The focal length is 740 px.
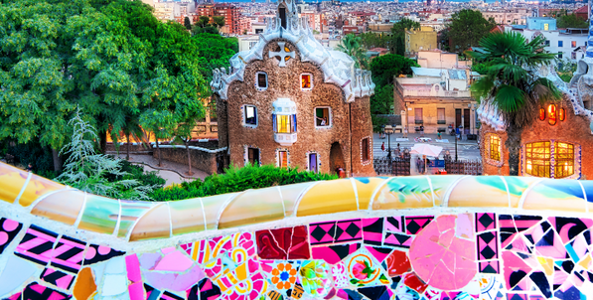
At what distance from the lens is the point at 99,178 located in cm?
1304

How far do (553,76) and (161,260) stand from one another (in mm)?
17178

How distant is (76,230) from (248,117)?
17298mm

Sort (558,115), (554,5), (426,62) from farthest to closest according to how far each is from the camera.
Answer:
1. (554,5)
2. (426,62)
3. (558,115)

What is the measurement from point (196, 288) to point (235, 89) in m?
17.2

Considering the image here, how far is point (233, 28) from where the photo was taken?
230 feet

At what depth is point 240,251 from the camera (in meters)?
4.22

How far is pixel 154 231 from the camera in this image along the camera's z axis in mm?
4174

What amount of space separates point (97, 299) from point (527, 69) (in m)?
14.8

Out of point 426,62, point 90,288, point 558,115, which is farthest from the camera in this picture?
point 426,62

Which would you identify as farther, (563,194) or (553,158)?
(553,158)

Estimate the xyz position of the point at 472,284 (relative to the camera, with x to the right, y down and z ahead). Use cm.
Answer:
(102, 78, 427)

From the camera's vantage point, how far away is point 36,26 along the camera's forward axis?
730 inches

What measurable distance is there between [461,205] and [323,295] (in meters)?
0.95

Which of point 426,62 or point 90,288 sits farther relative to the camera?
point 426,62

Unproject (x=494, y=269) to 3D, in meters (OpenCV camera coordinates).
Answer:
(1.14, 0.69, 4.27)

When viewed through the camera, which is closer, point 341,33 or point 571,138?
point 571,138

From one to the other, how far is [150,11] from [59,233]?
1910cm

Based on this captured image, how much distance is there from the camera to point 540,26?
55215 millimetres

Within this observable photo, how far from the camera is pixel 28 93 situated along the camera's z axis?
58.6 ft

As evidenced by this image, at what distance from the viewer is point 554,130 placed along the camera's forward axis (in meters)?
19.9

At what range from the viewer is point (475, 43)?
56.8 meters

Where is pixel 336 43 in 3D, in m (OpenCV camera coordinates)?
(2.44, -6.55, 45.07)
